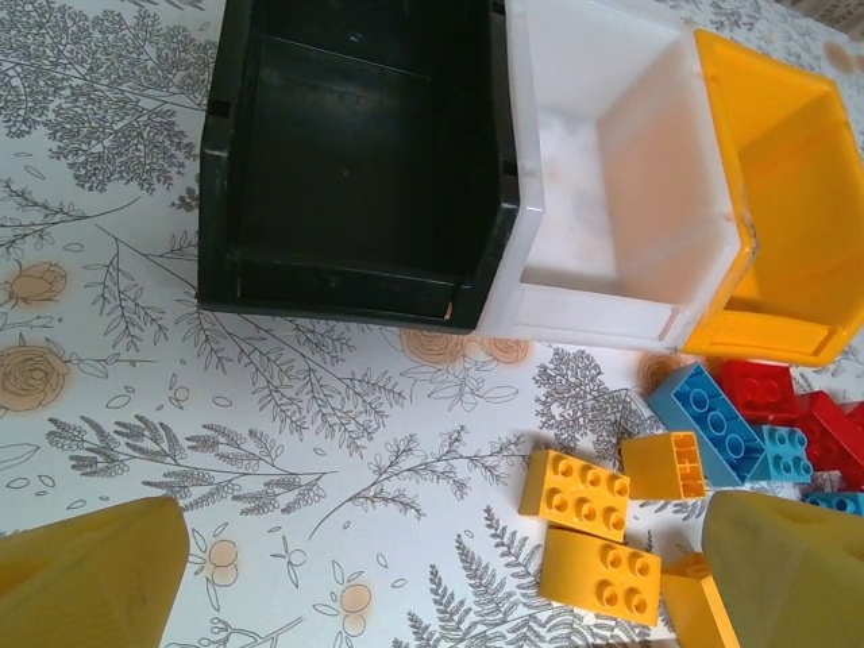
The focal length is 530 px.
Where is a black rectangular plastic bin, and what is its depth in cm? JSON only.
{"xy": [361, 182], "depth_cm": 28.0}
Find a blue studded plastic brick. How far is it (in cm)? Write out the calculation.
Pixel: (689, 401)
Edge pixels: (668, 375), (749, 478)
Size in the image = √((749 − 668)² + (478 − 375)²) = 131 px
Real size ≈ 6.9 cm
Distance = focal length × real size / size in the image = 530 × 6.9 / 131 = 27.9 cm
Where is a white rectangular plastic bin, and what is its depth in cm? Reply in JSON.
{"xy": [628, 253], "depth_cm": 32.0}
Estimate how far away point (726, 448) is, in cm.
28.6
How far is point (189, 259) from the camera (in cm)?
24.0
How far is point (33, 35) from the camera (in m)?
0.246
